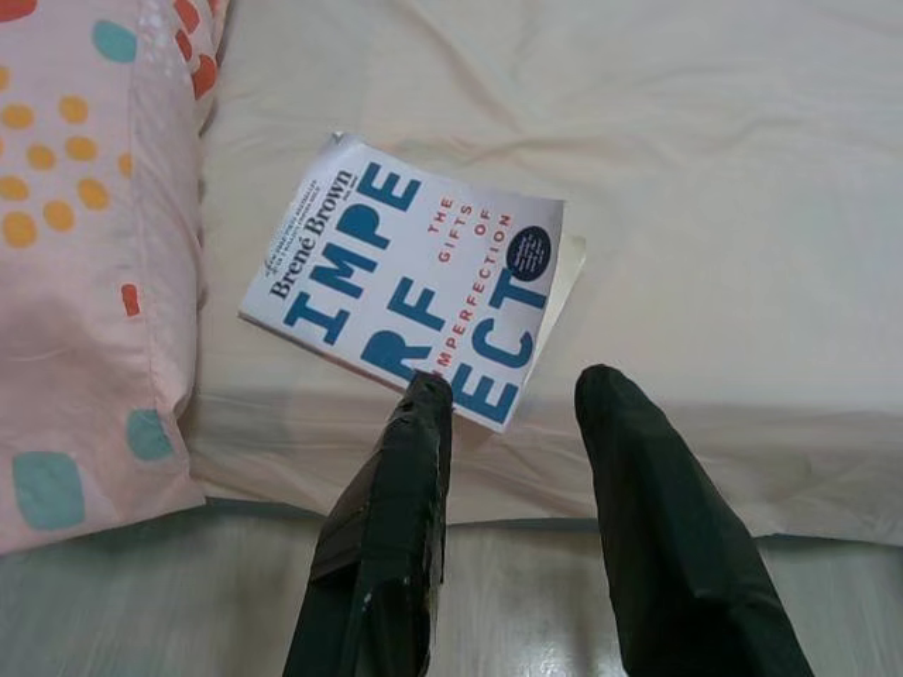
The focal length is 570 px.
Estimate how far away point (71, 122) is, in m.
0.309
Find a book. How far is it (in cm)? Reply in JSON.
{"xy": [402, 271], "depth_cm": 38.5}
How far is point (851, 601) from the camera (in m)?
0.701
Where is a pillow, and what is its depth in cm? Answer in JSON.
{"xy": [107, 81], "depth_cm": 33.0}
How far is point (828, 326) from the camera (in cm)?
39.1
